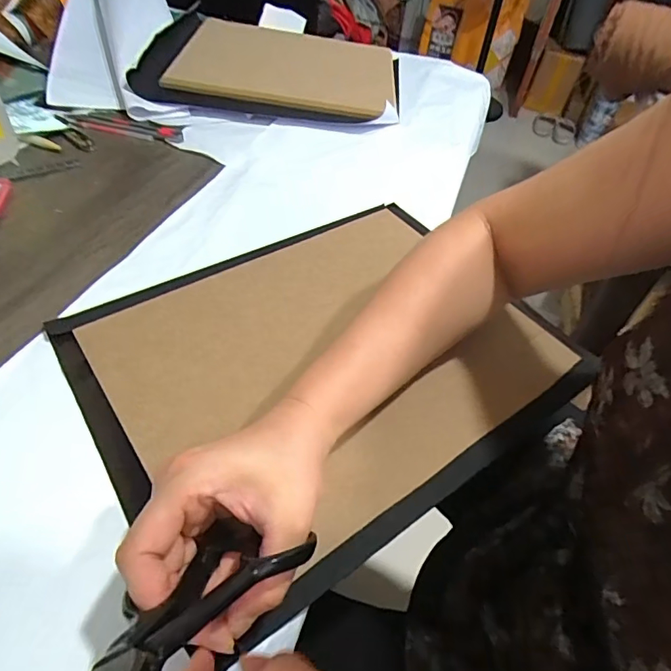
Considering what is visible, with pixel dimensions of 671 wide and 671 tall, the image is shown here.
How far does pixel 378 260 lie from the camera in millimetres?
480

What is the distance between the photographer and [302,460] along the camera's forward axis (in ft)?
0.862

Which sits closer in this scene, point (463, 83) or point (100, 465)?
point (100, 465)

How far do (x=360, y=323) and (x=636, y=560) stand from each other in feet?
0.661

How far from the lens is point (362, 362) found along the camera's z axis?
316 mm

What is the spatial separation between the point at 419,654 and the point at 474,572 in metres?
0.092

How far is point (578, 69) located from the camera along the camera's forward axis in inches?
92.79

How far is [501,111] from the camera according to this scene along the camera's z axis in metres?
2.404

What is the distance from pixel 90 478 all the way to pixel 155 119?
0.500m

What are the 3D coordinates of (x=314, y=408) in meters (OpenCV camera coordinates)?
(-0.012, 0.043, 0.293)

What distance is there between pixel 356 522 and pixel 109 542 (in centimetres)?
14.6

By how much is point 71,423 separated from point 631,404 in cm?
34.8

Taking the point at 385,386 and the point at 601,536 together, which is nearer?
the point at 601,536

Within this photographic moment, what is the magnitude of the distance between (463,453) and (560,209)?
0.176 meters

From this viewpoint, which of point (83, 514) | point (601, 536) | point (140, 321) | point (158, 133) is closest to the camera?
point (601, 536)

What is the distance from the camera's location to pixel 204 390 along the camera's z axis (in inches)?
14.12

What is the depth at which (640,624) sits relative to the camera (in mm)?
229

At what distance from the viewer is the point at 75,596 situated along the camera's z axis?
0.876ft

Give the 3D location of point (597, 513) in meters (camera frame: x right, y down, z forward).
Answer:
(0.143, 0.098, 0.269)

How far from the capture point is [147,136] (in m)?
0.616

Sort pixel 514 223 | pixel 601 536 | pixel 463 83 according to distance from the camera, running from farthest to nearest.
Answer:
1. pixel 463 83
2. pixel 514 223
3. pixel 601 536

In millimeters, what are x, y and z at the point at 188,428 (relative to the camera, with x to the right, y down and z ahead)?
(-101, 64, 336)

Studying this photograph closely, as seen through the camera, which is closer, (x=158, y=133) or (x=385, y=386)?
(x=385, y=386)
